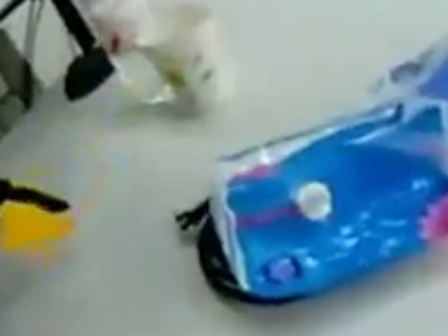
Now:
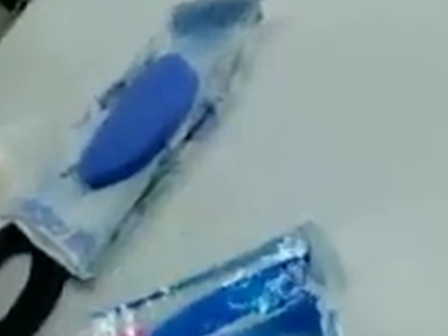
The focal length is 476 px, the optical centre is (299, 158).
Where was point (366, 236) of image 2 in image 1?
out of view
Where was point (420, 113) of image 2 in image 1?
out of view
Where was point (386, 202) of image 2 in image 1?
out of view
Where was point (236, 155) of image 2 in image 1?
out of view
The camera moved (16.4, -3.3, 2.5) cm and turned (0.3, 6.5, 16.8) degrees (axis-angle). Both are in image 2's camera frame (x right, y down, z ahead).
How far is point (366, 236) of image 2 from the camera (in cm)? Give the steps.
Same point in image 1: out of view, so can't triangulate
Depth: about 18.9 cm
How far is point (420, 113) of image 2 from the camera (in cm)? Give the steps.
Same point in image 1: out of view, so can't triangulate
Depth: about 21.6 cm
